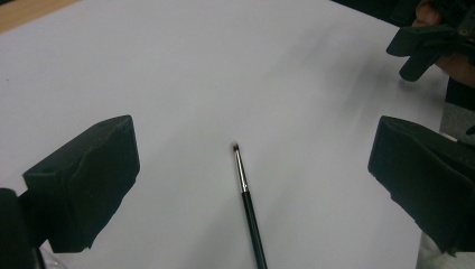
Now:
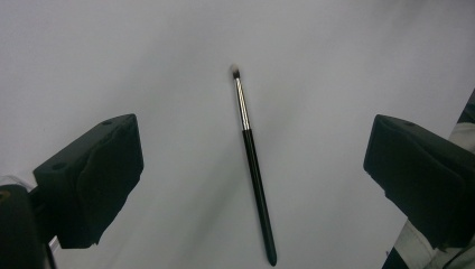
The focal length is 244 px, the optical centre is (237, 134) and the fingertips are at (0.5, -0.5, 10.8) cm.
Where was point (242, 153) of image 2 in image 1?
[241, 213]
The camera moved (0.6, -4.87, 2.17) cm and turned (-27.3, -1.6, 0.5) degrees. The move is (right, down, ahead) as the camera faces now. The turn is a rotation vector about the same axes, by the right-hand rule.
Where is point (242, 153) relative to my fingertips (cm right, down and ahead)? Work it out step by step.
Same point in image 1: (241, 213)
Lens distortion: small
Without the rotation = (241, 213) rotated by (27.3, 1.6, -0.5) degrees = (248, 94)
Shift in y = 94 - 153 = -59 px
Pixels from centre = 94 - 134 = -40 px
Depth = (focal length * move down - pixels from centre * move ahead) / shift = (244 * (-4.87) - (-40) * 2.17) / (-59) = (-1188.28 - (-86.8)) / (-59) = -1101.48 / (-59) = 18.7 cm
Right of the camera = (x - centre x) * depth / focal length = (242 - 237) * 18.7 / 244 = 0.4 cm
Down from the camera = (y - centre y) * depth / focal length = (153 - 134) * 18.7 / 244 = 1.5 cm
Offset = (right, down, depth) - fingertips = (0.4, 1.5, 18.7) - (0.5, -0.5, 10.8) = (-0.1, 2.0, 7.9) cm
If I closed now, would that point be between the fingertips? no
